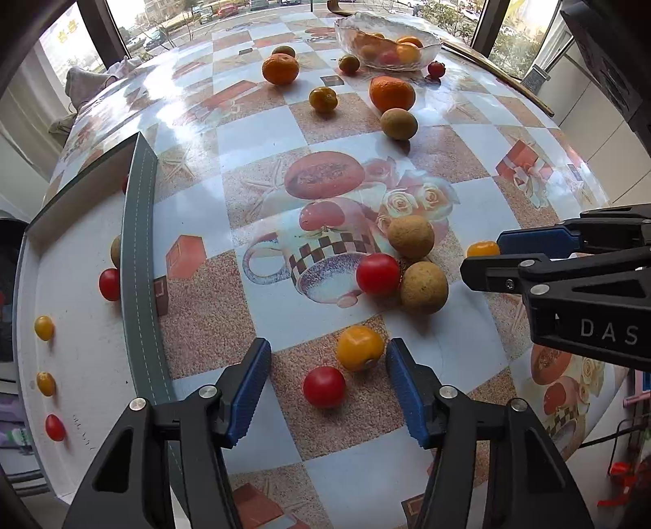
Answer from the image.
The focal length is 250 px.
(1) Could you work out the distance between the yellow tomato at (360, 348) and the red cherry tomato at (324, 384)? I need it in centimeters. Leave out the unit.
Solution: 2.3
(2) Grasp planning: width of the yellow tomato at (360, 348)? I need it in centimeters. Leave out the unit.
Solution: 2.0
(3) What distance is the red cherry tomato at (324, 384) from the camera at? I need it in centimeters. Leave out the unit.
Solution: 10.4
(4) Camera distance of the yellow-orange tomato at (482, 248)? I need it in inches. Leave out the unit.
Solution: 4.8
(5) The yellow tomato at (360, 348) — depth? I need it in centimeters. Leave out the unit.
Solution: 10.7
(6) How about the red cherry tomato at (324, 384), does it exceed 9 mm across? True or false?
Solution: true
